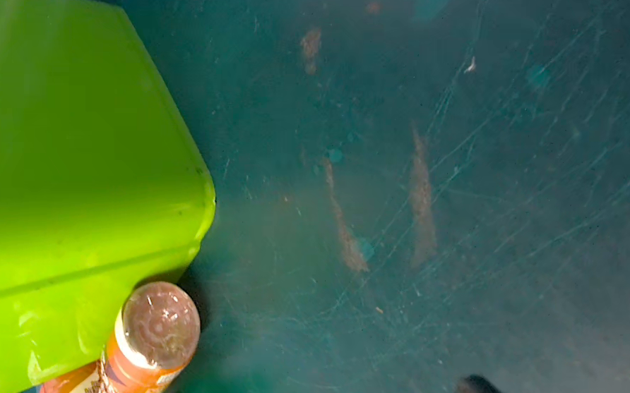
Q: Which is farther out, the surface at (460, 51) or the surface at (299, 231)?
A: The surface at (299, 231).
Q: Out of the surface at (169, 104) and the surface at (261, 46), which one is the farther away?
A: The surface at (169, 104).
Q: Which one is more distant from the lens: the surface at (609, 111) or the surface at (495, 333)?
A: The surface at (495, 333).
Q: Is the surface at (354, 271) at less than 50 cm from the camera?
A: Yep.
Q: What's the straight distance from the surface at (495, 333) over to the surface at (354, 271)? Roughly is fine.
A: 7 cm.
